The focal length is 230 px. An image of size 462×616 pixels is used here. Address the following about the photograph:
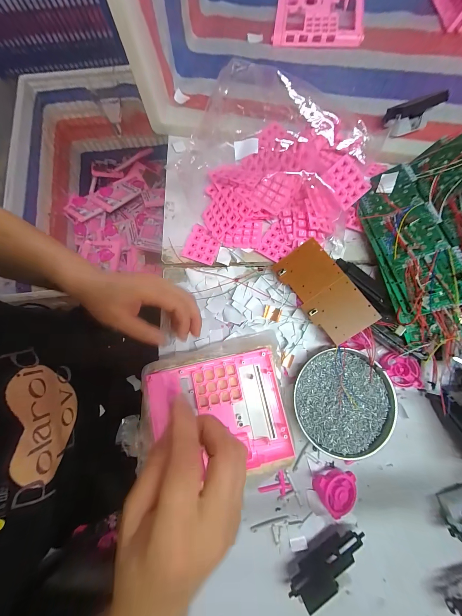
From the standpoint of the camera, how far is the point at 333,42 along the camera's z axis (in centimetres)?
43.0

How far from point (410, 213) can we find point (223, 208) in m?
0.266

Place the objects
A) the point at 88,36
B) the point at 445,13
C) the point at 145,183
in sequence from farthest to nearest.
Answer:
1. the point at 88,36
2. the point at 145,183
3. the point at 445,13

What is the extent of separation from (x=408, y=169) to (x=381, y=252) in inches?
4.96

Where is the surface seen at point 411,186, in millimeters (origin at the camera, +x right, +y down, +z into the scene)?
(261, -177, 328)

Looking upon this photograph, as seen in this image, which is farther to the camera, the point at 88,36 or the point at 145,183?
the point at 88,36

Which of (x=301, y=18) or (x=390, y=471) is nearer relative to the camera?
(x=390, y=471)

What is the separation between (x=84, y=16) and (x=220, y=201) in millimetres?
1711

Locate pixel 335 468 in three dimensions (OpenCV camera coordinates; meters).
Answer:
(0.141, 0.217, 0.305)

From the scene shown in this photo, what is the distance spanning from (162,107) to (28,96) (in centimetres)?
92.7

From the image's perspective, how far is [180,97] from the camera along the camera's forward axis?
1.344 feet

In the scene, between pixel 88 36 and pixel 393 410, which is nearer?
pixel 393 410

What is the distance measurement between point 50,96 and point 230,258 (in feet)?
3.545

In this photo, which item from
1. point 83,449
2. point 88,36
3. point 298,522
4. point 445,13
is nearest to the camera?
point 298,522

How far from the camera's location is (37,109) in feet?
2.782

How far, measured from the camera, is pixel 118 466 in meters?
0.324

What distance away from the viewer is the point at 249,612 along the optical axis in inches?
11.65

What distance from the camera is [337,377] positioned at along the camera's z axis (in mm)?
323

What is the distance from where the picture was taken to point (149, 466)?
158 millimetres

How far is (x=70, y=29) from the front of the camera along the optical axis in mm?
1199

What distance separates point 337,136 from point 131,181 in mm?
929

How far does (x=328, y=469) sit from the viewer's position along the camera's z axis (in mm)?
306

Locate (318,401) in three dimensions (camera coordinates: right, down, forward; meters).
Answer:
(0.123, 0.130, 0.316)
